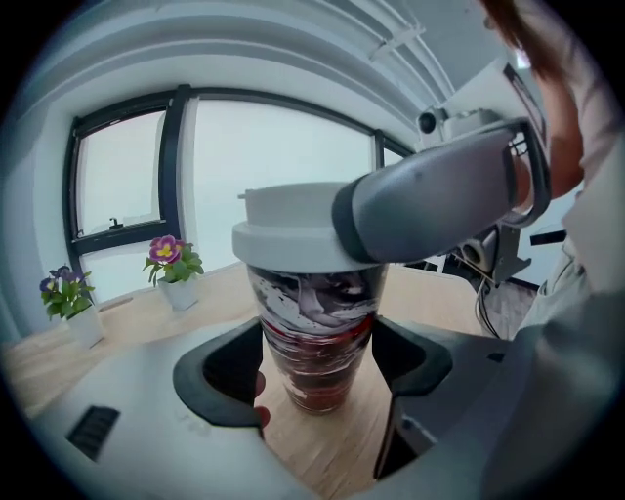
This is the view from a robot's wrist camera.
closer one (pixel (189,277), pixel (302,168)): pixel (189,277)
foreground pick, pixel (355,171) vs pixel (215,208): pixel (215,208)
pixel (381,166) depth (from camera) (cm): 131
